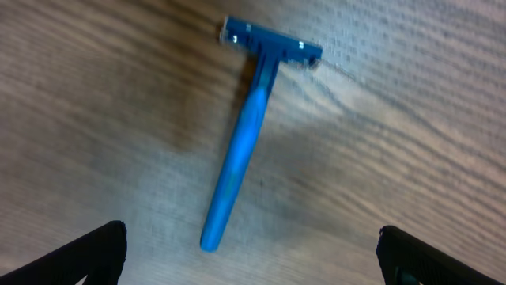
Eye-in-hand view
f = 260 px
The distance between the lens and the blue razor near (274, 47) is 10.7 centimetres.
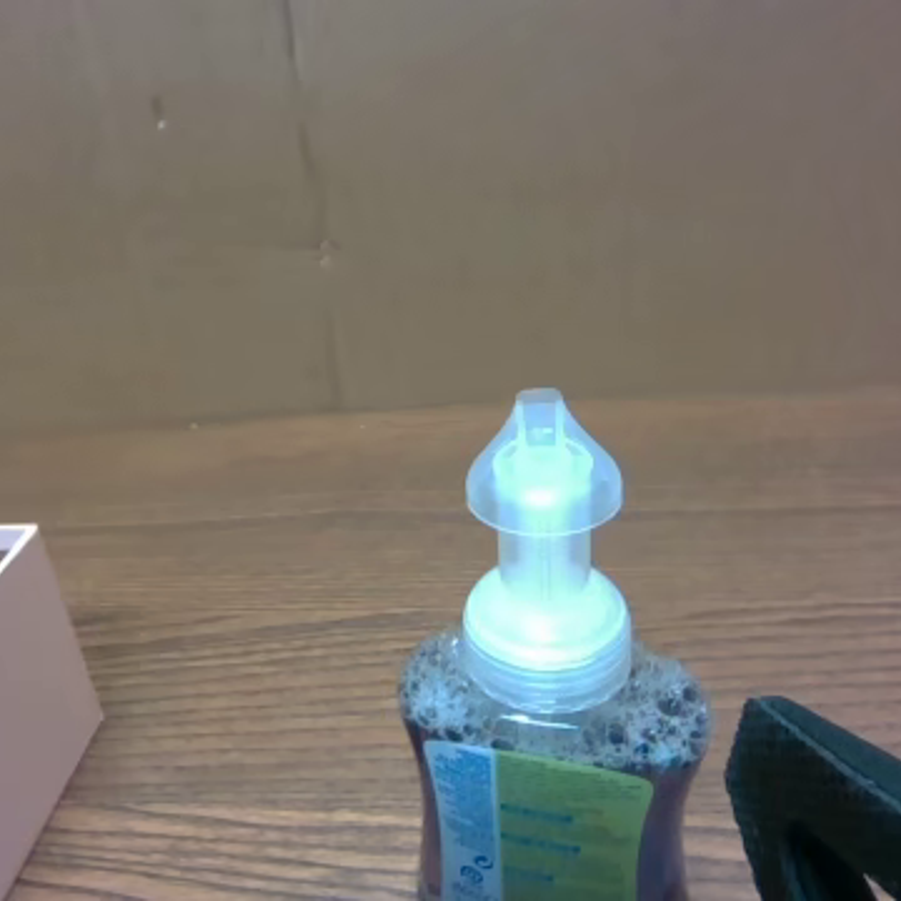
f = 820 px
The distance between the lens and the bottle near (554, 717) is 18.7 centimetres.
